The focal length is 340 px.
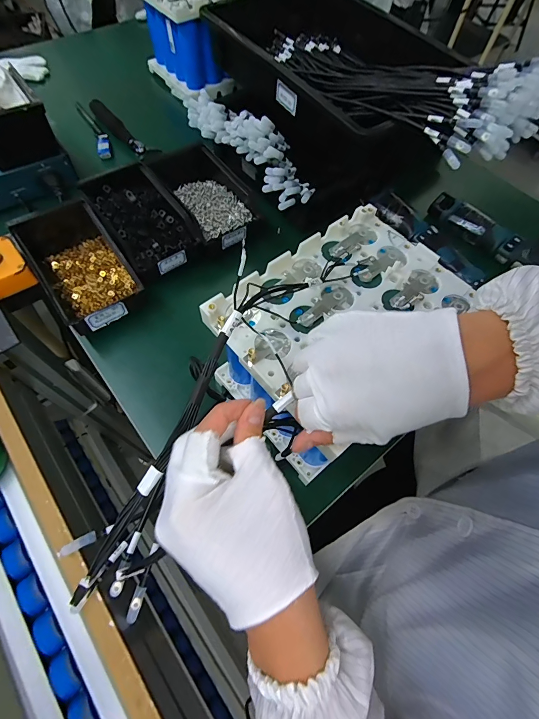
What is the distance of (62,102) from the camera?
714 millimetres

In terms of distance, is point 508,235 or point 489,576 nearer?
point 489,576

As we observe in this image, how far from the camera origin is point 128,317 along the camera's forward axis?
1.530 ft

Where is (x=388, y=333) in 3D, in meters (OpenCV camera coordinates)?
(0.075, -0.016, 0.216)

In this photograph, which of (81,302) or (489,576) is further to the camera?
(81,302)

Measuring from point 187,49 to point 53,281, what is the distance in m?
0.544

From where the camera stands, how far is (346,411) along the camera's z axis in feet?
0.690

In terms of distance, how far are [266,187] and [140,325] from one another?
256 millimetres

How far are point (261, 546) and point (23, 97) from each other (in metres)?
0.689

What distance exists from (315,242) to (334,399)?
21.5cm

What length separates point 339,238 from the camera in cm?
37.2

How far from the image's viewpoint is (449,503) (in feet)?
1.227

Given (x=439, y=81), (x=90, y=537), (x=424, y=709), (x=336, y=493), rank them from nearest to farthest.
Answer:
(x=424, y=709), (x=90, y=537), (x=336, y=493), (x=439, y=81)

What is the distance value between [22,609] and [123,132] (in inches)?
29.38

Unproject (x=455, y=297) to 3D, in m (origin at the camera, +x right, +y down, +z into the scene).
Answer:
(0.188, -0.062, 0.348)

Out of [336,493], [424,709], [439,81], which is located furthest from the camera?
[439,81]

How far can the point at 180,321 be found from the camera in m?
0.496

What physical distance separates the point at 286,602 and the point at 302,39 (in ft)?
2.849

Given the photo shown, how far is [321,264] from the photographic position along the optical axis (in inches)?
14.11

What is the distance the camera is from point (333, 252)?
36.2 centimetres

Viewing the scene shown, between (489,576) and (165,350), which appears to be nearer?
(489,576)

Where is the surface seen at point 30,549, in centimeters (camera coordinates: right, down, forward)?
(-23.9, 19.0, 34.5)

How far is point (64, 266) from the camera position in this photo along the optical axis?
1.635 ft
